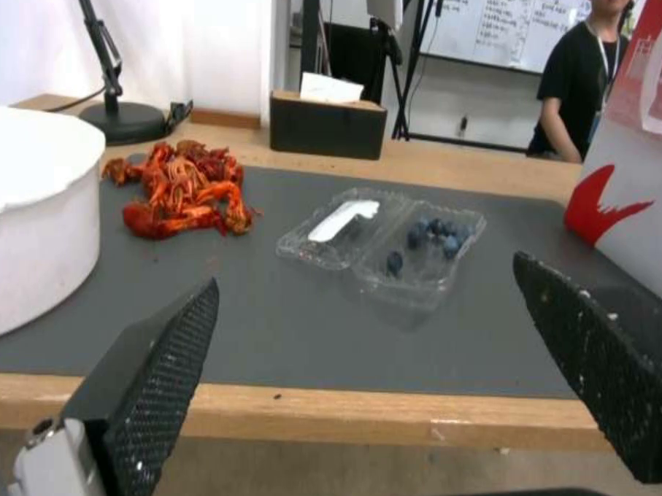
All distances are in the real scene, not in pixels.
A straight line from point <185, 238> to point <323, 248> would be 16.3 centimetres long.
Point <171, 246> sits 40.5 centimetres from the camera.
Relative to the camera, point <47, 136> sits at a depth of 38.8 centimetres.
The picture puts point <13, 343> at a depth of 27.9 centimetres.
